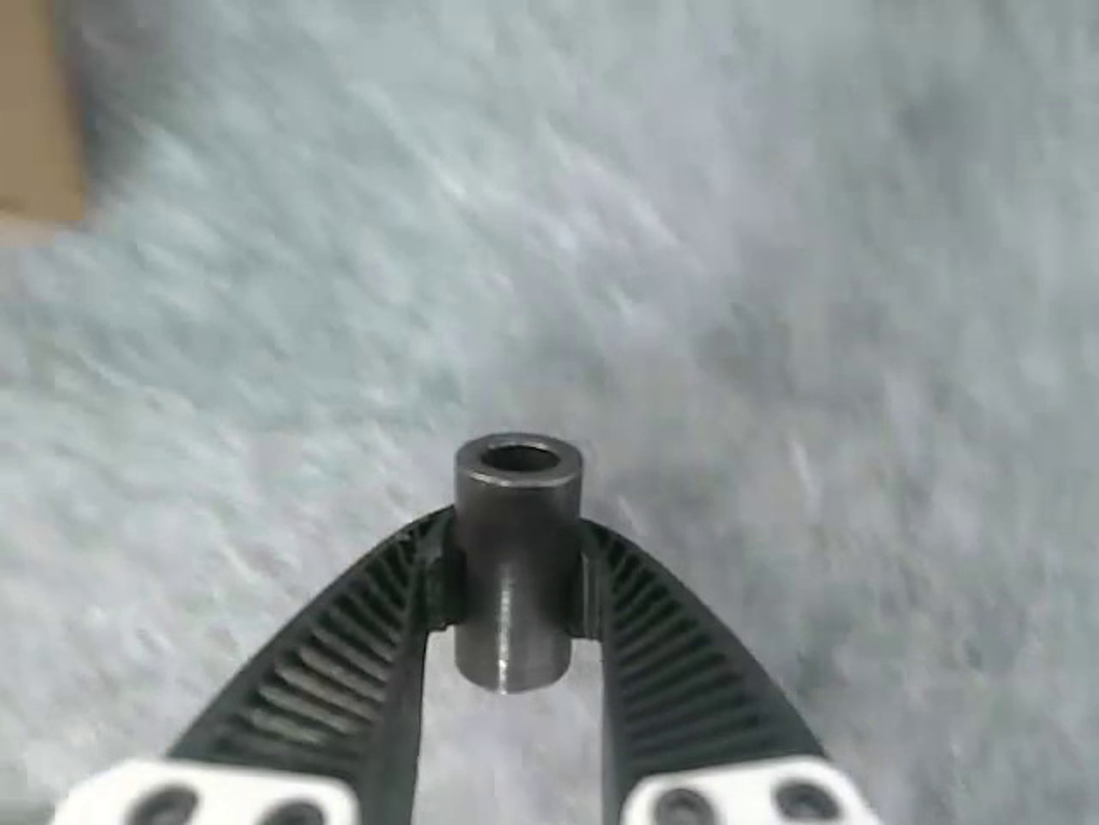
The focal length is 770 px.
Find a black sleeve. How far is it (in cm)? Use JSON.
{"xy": [514, 576], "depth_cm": 11.3}
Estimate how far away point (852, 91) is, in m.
0.176
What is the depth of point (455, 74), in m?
0.173
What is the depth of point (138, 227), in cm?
17.5
